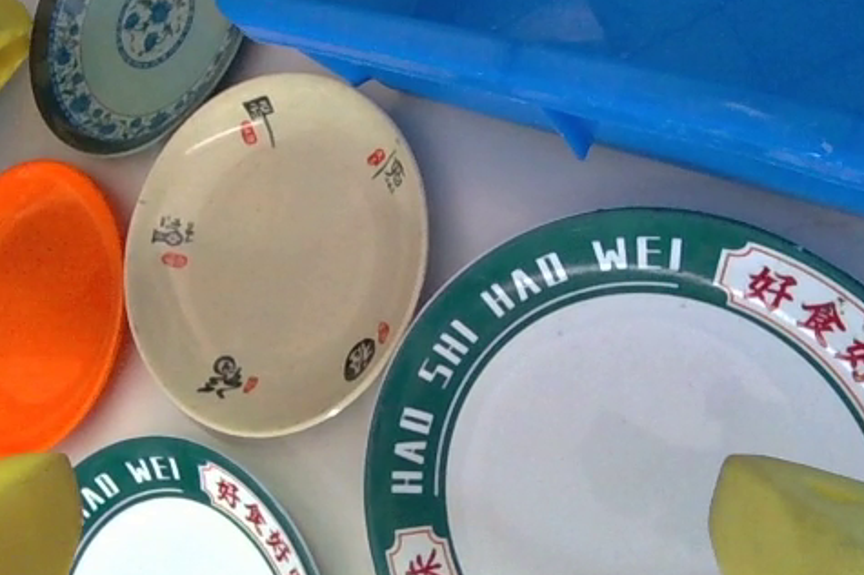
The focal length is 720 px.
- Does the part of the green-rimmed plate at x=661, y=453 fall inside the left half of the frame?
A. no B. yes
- A.
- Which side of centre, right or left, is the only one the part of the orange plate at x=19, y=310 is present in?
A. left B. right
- A.
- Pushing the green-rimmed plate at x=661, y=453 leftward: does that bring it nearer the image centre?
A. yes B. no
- A.
